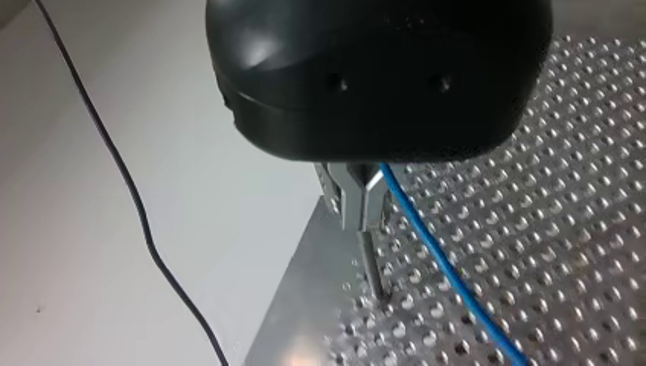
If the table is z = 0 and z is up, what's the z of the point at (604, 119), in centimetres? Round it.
Around 0 centimeters.

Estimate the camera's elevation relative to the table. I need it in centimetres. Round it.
Around 30 centimeters.

